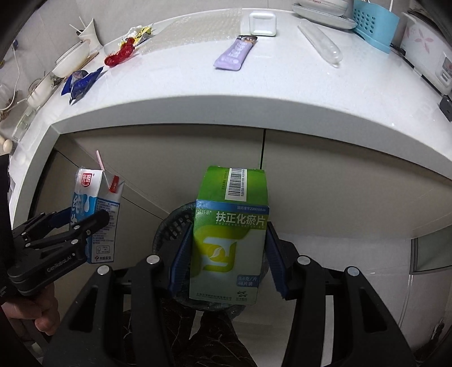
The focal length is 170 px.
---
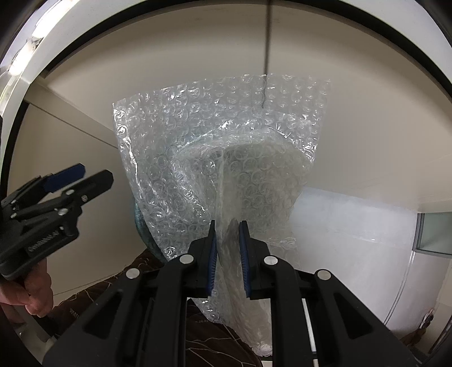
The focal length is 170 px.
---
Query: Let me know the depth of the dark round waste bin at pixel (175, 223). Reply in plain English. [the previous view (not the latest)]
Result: Approximately 17.5in.
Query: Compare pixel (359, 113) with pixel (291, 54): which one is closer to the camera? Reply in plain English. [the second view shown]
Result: Pixel (291, 54), I think.
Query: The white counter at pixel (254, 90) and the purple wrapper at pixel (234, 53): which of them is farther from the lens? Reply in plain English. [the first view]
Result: Farther: the purple wrapper
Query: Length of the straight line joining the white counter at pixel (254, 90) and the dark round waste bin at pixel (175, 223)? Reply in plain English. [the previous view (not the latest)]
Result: Looks like 15.8in.
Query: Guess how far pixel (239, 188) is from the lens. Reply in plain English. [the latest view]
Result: Close to 5.1in.
